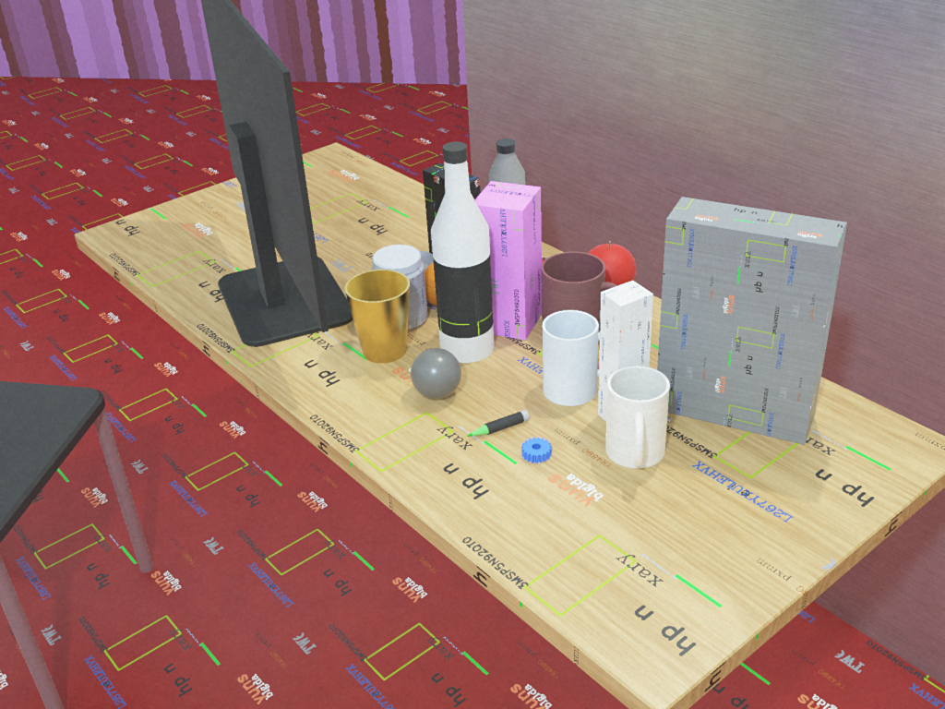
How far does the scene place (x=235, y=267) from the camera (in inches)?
67.10

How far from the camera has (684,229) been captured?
3.885ft

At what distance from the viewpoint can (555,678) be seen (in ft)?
6.464

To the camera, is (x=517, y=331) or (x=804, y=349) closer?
(x=804, y=349)

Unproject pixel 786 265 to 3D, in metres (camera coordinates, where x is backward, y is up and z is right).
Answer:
(-1.152, 0.098, 0.344)

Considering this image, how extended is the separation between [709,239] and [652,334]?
321 mm

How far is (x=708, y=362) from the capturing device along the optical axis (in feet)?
4.149

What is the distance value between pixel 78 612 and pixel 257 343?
0.996m

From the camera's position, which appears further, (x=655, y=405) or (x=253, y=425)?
(x=253, y=425)

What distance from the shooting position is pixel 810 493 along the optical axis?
1196 mm

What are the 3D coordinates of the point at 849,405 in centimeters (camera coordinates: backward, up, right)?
(-132.6, -6.5, 47.6)

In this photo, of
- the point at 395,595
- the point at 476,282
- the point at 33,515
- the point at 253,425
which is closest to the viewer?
the point at 476,282

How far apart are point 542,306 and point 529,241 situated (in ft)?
0.348

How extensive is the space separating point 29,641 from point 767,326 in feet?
4.511

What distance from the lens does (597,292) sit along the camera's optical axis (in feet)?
4.715

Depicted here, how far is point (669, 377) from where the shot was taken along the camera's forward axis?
1301 mm

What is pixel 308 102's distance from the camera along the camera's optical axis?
4548 mm
